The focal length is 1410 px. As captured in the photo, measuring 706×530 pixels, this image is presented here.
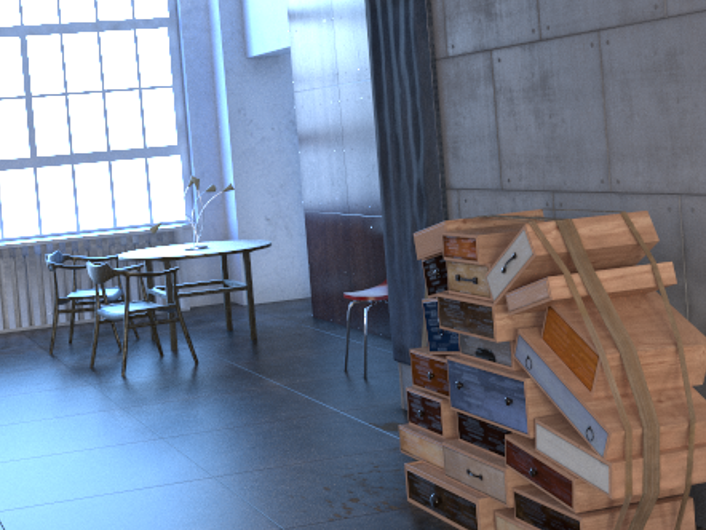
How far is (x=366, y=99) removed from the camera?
36.9 feet

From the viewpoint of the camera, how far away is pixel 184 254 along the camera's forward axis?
11.5m

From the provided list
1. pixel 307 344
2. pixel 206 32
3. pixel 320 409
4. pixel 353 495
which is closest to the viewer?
pixel 353 495

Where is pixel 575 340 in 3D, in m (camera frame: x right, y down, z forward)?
(0.80, 0.27, 5.17)

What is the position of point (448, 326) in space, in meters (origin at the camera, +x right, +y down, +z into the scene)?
(0.39, 0.25, 5.93)

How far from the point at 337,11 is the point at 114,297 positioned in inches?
122

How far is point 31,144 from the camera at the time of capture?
549 inches

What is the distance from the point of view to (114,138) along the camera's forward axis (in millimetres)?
14259

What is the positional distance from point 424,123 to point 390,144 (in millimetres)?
505

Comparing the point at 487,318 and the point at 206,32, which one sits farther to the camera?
the point at 206,32

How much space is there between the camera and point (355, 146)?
1158 cm

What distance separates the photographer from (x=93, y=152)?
1418 cm

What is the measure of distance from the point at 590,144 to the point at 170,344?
6.45 metres

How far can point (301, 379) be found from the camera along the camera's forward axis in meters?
9.84

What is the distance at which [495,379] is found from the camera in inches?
223

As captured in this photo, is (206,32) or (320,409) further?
(206,32)

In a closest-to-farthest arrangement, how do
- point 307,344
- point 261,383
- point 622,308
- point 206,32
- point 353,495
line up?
point 622,308, point 353,495, point 261,383, point 307,344, point 206,32

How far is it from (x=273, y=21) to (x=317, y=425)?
5.97 m

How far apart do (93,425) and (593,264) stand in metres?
4.31

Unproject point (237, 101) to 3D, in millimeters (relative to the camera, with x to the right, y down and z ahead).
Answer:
(-1172, -1654, 14184)

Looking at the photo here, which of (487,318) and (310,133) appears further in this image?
(310,133)

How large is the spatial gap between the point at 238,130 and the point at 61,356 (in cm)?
349

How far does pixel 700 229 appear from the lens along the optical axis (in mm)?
5551
